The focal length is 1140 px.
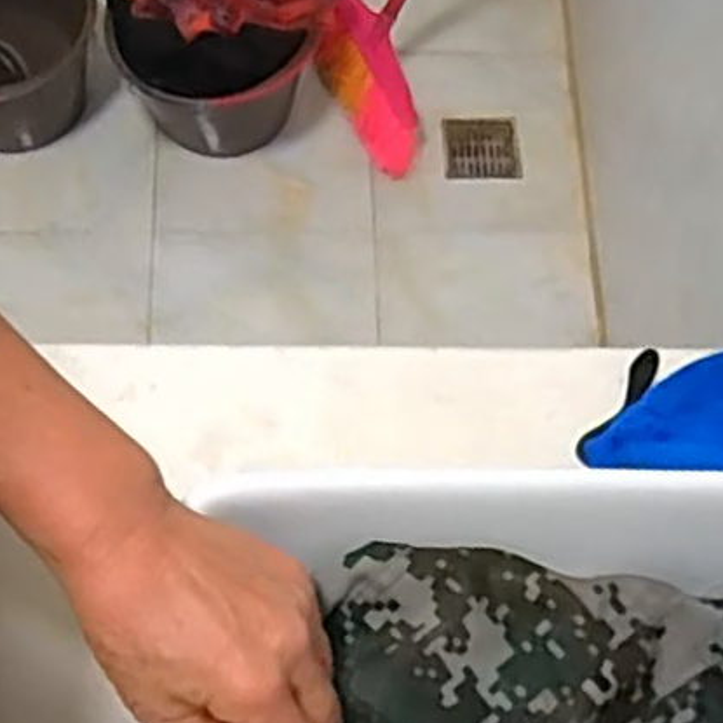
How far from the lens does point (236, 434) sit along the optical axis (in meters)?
0.63

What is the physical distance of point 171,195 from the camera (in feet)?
5.15

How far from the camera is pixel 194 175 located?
1580 millimetres

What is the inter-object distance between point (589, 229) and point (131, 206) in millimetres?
634

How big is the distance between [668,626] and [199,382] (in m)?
0.29

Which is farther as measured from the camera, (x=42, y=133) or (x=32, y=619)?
(x=42, y=133)

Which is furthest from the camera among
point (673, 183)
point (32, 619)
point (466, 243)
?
point (466, 243)

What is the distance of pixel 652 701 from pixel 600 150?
3.867ft

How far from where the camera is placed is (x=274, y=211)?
156.3 cm

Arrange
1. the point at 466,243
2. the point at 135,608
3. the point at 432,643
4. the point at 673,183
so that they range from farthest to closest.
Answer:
the point at 466,243
the point at 673,183
the point at 432,643
the point at 135,608

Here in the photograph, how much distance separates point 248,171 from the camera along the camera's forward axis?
5.192ft

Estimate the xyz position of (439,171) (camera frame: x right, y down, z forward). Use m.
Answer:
(0.111, -0.269, 1.620)

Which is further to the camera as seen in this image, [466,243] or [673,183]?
[466,243]

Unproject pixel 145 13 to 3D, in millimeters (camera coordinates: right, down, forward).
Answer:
(-269, -434, 1424)

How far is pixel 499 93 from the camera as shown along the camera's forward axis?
167.1cm

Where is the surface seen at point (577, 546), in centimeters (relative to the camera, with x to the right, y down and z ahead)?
(9.6, 8.2, 50.6)

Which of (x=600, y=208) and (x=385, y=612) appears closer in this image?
(x=385, y=612)

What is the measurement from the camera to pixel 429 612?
1.612ft

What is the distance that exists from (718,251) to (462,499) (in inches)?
38.92

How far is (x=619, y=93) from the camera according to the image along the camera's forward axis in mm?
1475

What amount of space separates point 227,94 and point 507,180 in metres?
0.43

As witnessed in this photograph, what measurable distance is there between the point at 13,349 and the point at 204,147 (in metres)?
1.19

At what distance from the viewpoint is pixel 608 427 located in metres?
0.64
